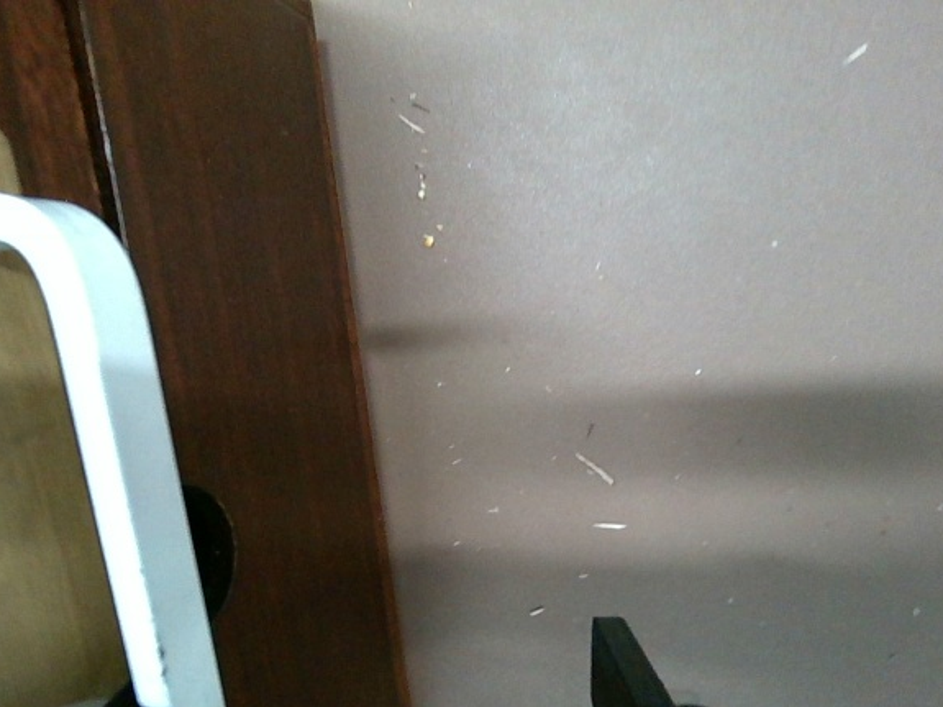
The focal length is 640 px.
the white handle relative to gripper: Left 4.6cm, then up 8.9cm, then back 5.8cm.
